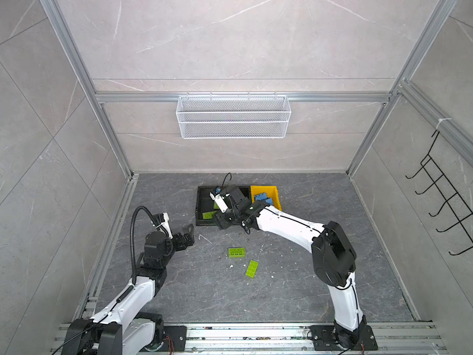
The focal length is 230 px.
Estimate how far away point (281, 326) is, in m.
0.784
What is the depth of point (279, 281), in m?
0.872
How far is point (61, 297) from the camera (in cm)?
77.5
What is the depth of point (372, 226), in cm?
107.9
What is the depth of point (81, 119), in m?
0.877
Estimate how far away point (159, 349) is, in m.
0.722
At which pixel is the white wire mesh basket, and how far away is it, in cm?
(202, 122), 101.3 cm
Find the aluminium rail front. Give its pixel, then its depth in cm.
(249, 347), 74.0 cm
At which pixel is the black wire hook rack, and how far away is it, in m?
(428, 163), 0.786 m
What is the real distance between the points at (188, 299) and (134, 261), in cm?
31.1
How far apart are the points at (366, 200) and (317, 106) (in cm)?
54.0
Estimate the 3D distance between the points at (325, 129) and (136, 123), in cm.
86.5
